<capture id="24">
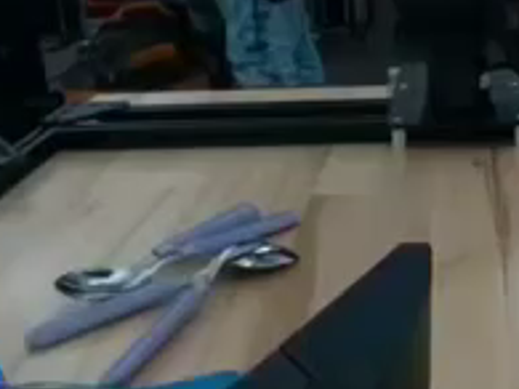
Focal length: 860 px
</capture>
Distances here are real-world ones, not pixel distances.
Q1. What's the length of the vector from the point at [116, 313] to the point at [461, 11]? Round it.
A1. About 37 cm

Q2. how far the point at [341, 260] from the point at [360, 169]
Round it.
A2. About 16 cm

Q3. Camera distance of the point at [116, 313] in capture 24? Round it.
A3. About 53 cm

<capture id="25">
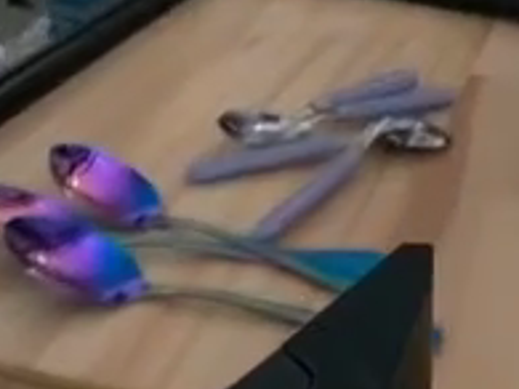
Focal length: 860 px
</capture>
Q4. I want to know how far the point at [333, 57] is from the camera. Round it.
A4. About 64 cm

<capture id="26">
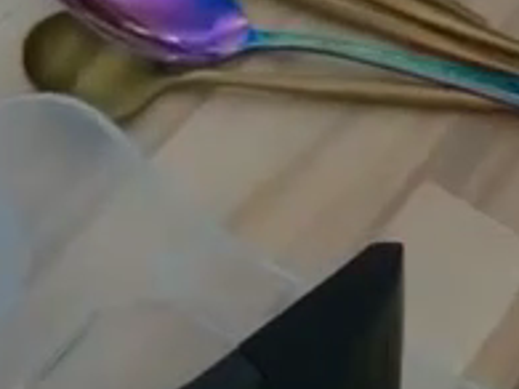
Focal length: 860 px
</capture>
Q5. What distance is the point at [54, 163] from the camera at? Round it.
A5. About 28 cm

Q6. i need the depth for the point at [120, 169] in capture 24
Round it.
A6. About 77 cm

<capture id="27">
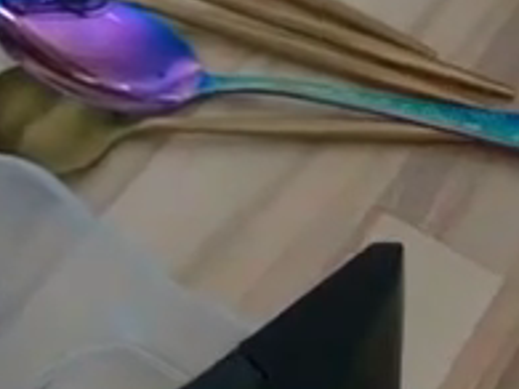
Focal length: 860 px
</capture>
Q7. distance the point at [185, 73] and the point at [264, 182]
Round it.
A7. About 4 cm

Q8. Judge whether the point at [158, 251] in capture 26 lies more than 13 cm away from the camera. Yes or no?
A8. Yes

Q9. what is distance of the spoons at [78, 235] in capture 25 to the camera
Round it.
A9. About 42 cm

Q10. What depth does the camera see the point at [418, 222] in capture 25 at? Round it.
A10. About 47 cm

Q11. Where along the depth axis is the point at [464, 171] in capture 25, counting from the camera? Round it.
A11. About 51 cm

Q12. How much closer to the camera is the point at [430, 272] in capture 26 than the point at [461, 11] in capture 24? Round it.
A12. 45 cm

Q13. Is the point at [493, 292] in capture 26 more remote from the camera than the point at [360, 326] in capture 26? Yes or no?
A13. Yes

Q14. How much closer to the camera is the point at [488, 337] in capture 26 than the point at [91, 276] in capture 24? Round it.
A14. 33 cm

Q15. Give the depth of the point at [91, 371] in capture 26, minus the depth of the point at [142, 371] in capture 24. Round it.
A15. -23 cm

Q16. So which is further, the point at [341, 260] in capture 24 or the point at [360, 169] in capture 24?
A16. The point at [360, 169] in capture 24

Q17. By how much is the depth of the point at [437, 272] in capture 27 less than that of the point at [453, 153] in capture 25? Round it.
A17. 28 cm

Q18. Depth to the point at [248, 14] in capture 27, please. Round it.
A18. About 31 cm

